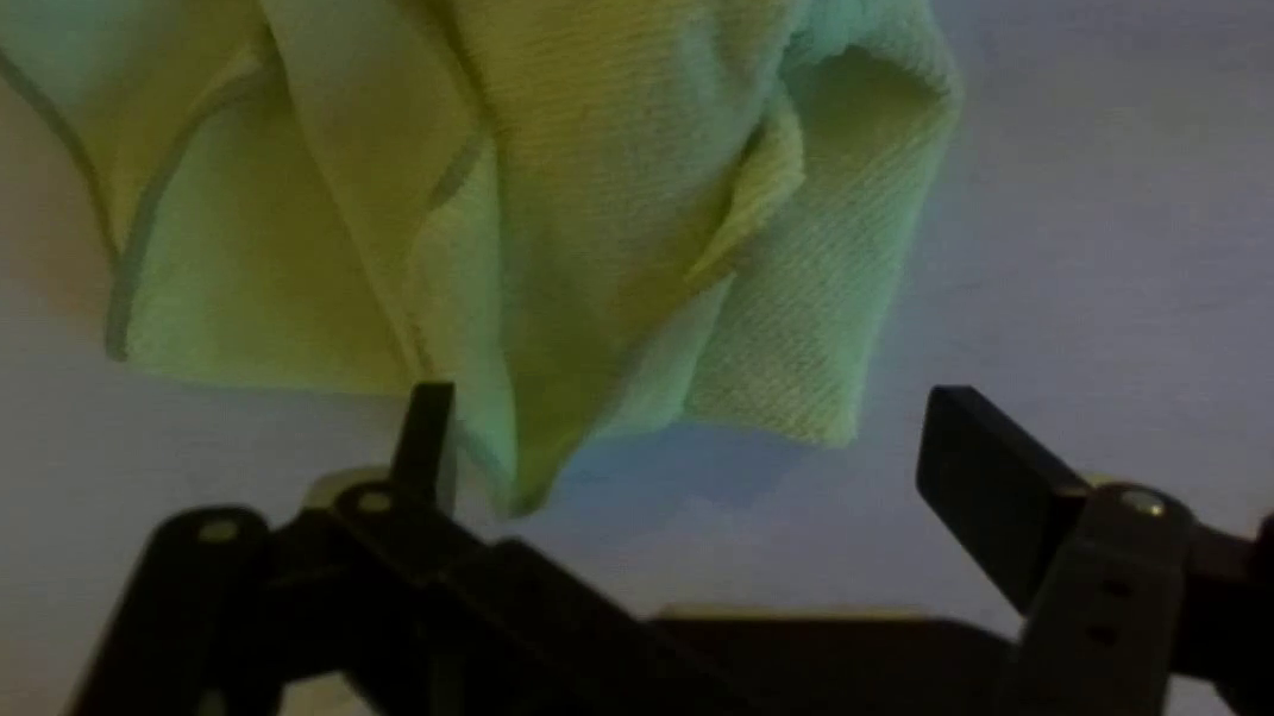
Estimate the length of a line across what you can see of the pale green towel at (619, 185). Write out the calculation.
True size ≈ 22.5 cm
Edge pixels: (92, 185), (927, 185)
Size in the image = 927 - 92 = 835 px
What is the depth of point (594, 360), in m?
0.210
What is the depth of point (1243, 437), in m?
0.188
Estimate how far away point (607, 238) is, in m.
0.194
